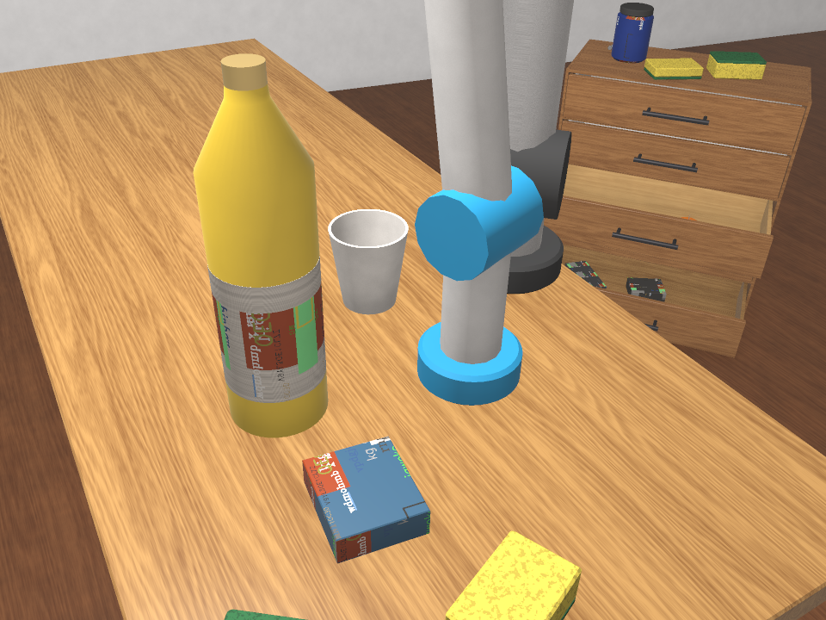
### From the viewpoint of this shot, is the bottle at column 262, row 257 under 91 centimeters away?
Yes

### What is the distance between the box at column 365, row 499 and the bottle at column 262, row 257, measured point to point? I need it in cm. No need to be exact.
Roughly 20 centimeters

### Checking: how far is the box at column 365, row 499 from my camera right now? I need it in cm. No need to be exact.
Roughly 59 centimeters

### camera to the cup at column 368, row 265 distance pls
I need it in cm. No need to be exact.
Roughly 79 centimeters

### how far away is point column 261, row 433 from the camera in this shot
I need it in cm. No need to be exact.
Roughly 68 centimeters

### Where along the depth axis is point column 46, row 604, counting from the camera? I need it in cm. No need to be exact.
Roughly 128 centimeters

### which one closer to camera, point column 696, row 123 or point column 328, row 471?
Point column 328, row 471

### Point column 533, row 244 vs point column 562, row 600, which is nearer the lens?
Point column 562, row 600

